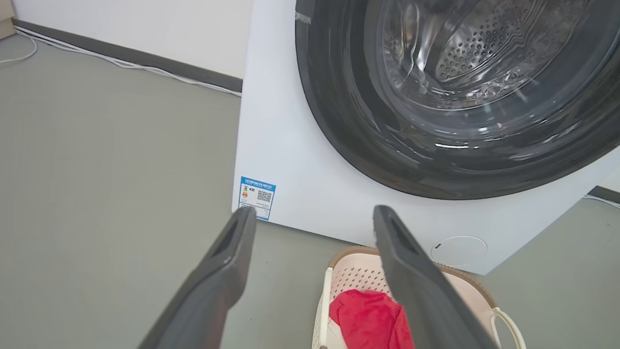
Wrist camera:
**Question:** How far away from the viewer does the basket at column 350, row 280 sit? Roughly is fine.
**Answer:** 54cm

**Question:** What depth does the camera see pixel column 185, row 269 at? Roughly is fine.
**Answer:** 55cm

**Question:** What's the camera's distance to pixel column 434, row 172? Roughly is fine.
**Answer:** 48cm

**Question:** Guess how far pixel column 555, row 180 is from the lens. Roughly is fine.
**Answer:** 48cm

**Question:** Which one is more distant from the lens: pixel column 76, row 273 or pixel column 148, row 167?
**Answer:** pixel column 148, row 167

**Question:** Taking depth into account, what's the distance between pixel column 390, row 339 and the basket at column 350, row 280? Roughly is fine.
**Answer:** 12cm

